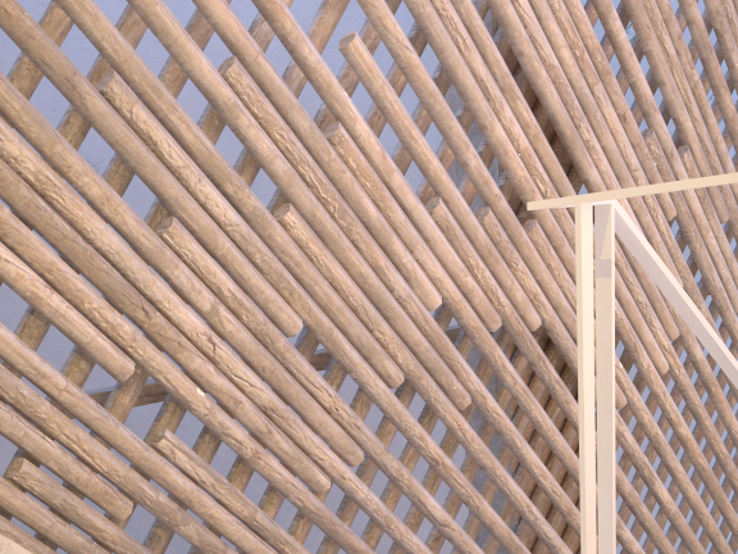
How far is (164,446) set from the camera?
5.01 ft

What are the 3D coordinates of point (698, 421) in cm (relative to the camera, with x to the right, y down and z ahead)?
(80, 32, 264)

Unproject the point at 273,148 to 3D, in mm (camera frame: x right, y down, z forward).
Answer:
(-136, -167, 1714)

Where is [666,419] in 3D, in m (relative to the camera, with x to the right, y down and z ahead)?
(0.70, 0.31, 2.55)

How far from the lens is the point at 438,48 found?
1.99m

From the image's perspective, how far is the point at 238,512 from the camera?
5.29 feet

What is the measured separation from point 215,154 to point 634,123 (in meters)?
1.06

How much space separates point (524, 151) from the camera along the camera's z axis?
2142 mm

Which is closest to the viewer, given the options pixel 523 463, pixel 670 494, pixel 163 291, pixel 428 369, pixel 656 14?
pixel 163 291

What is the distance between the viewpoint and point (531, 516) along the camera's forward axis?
2.14 metres

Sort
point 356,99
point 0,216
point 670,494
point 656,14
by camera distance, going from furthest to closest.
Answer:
point 356,99 → point 670,494 → point 656,14 → point 0,216

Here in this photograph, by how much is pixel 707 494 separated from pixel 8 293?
1.96 meters

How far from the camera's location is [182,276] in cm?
158

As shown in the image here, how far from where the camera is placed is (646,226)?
244cm

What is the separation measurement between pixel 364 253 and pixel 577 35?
67cm

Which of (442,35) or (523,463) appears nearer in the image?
(442,35)

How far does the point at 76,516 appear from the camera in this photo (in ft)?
4.64

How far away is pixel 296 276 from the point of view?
1746mm

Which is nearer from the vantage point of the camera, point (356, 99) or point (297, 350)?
point (297, 350)

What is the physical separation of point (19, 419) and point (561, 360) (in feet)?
4.29

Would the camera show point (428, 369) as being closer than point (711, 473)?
Yes

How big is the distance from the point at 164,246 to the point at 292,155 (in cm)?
27

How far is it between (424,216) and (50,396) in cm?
75
